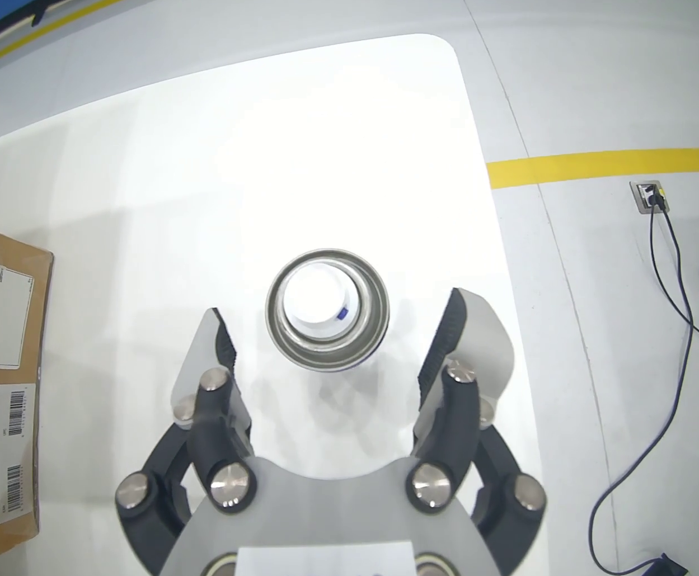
camera distance: the surface at (x=598, y=160) less than the surface at (x=141, y=263)?
no
Does the surface at (x=225, y=0) fall at a range of less than 60 cm from the camera?
no
Guess how far the surface at (x=285, y=411) is from the lens.
around 17.5 cm
Estimate the depth separation of the surface at (x=511, y=226) relative to the surface at (x=78, y=245).
around 55.5 cm
Give the depth of the surface at (x=60, y=287) relative to the camera.
around 20.7 cm
How far apart, point to point, are the surface at (x=598, y=160) and the surface at (x=285, y=411)?
around 114.0 cm
How far is the surface at (x=60, y=287) to the surface at (x=225, y=0)?
around 169.2 cm
